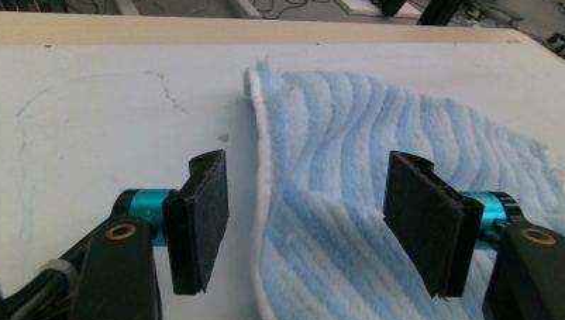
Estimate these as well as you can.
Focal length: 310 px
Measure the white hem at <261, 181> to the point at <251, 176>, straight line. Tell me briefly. Around 2 centimeters, point to point.
